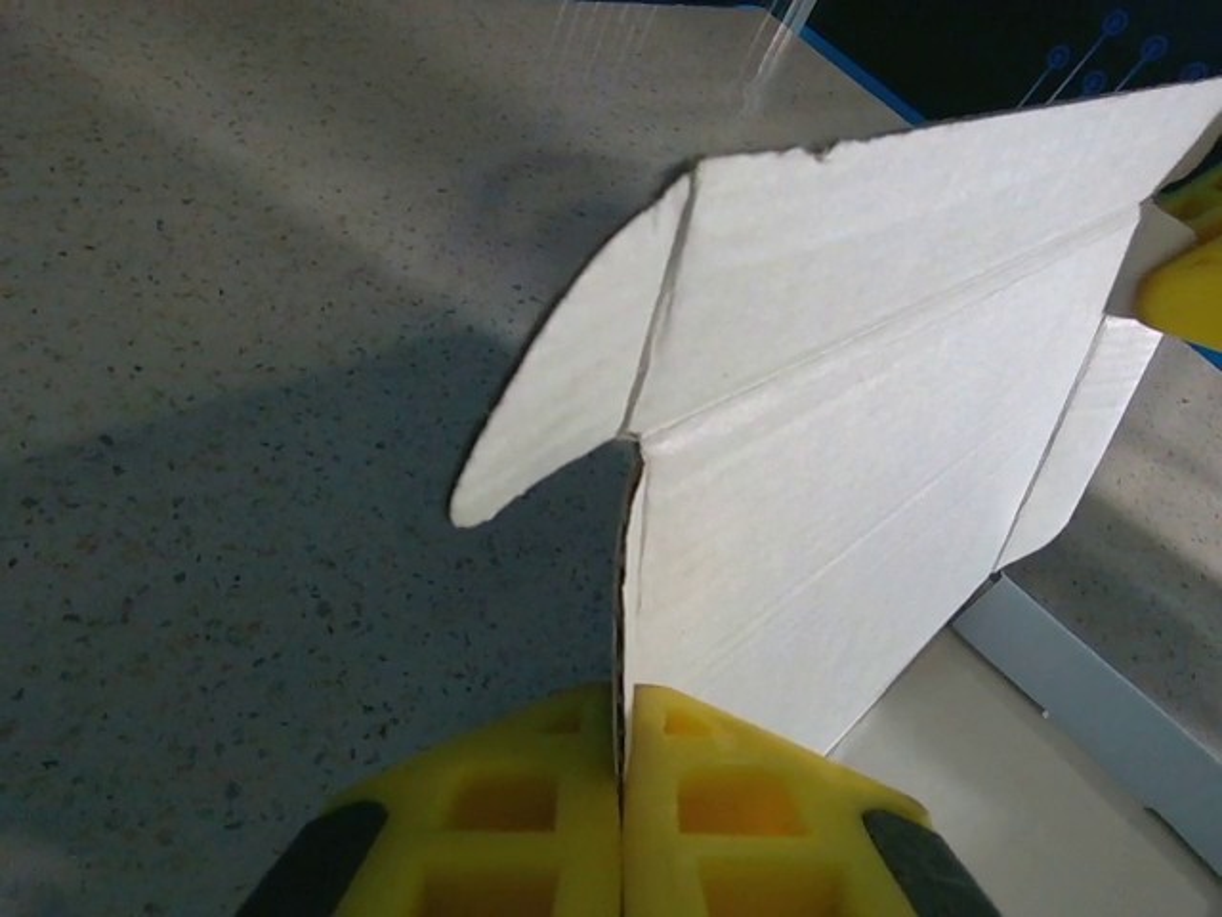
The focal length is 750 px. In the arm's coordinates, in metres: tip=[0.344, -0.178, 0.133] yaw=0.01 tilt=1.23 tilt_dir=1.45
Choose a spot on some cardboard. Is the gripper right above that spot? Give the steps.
Cardboard: at (850, 344)
Spot straight below the gripper: (444, 912)
Offset right in the image: about 0.018 m
Offset up in the image: about 0.040 m
Image right, in the arm's axes = (cos(yaw), sin(yaw)) = (cos(0.01), sin(0.01)) = (1.000, 0.010)
Image up, in the arm's axes = (-sin(yaw), cos(yaw)) = (-0.010, 1.000)
Move = offset right * image right + offset up * image up = 0.018 * (1.000, 0.010) + 0.040 * (-0.010, 1.000) = (0.018, 0.040) m
New position = tip + move = (0.344, -0.178) + (0.018, 0.040) = (0.362, -0.138) m
Length of the move = sqrt(0.018^2 + 0.040^2) = 0.044 m
Lined up (within 0.02 m)? 0.044 >= 0.02, so no
